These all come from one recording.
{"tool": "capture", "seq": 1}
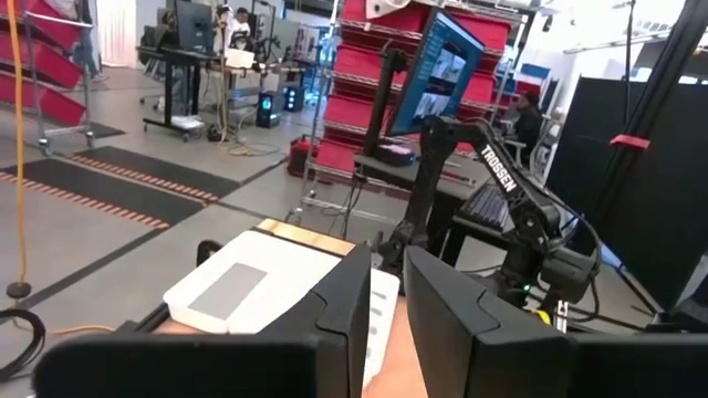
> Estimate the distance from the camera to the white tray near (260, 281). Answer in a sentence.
In camera coordinates, the white tray near (260, 281) has a depth of 0.72 metres.
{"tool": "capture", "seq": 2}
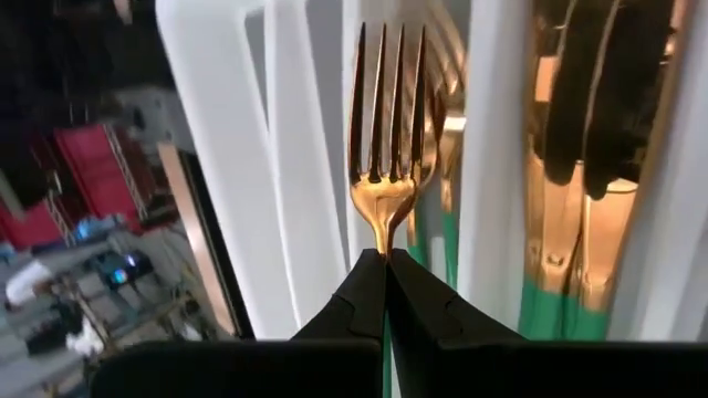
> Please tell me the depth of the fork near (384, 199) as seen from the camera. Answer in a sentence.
Relative to the camera, the fork near (384, 199) sits at a depth of 0.11 metres.
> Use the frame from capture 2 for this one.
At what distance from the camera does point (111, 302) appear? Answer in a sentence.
The estimated depth of point (111, 302) from the camera is 4.28 metres.
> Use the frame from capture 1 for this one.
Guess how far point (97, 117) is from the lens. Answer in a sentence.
Point (97, 117) has a depth from the camera of 4.12 metres.
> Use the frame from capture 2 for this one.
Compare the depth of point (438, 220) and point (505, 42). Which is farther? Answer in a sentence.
Of point (438, 220) and point (505, 42), the one with the larger depth is point (438, 220).
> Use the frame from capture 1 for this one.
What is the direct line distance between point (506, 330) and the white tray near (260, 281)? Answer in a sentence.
Between point (506, 330) and the white tray near (260, 281), the distance is 0.71 metres.
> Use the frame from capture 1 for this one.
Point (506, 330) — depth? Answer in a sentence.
Point (506, 330) sits 0.06 metres from the camera.
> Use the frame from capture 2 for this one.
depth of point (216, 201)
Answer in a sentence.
The depth of point (216, 201) is 0.24 metres.
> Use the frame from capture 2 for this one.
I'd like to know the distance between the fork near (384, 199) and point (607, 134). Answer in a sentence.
The actual distance between the fork near (384, 199) and point (607, 134) is close to 0.07 metres.
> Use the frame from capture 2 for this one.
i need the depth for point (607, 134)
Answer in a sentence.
The depth of point (607, 134) is 0.11 metres.
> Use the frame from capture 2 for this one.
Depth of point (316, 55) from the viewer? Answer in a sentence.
The camera's distance to point (316, 55) comes out to 0.19 metres.
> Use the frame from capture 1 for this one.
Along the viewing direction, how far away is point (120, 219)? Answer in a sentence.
From the lens, point (120, 219) is about 2.38 metres away.
